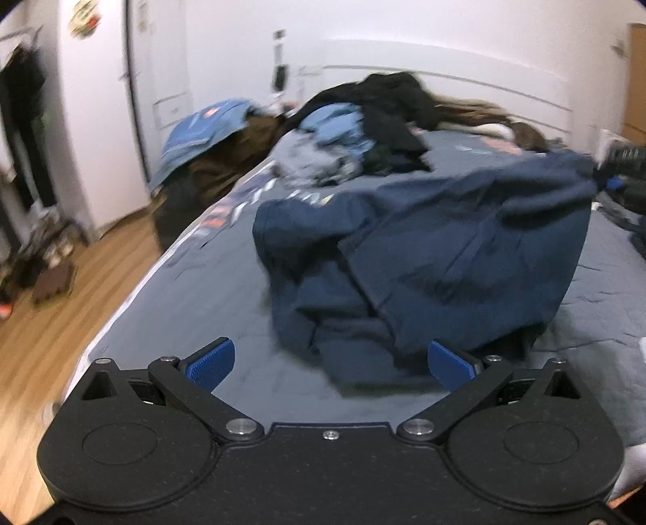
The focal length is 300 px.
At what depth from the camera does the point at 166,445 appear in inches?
1.91

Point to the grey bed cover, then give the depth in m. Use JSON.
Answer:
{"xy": [194, 291], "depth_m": 0.455}

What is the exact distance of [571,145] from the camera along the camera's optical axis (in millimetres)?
1509

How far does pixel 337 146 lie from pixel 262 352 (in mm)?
631

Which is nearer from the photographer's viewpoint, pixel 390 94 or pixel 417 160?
pixel 417 160

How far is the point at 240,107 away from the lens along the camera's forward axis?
1020mm

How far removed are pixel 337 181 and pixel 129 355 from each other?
65.5cm

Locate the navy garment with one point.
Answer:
(444, 259)

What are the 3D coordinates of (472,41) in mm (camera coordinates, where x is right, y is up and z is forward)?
(896, 1417, 1347)

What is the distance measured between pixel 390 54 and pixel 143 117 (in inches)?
65.83

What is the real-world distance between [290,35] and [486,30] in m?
1.31

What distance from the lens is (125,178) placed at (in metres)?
1.45

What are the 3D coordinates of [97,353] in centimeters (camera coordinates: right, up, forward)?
(-35.7, -13.5, 34.2)

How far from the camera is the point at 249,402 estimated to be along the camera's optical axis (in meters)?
0.31

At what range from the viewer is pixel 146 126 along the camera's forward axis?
164.0 cm

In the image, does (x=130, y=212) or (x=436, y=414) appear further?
(x=130, y=212)

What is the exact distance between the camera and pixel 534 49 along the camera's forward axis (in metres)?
1.23

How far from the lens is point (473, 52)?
4.540 ft

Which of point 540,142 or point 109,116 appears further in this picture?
point 540,142
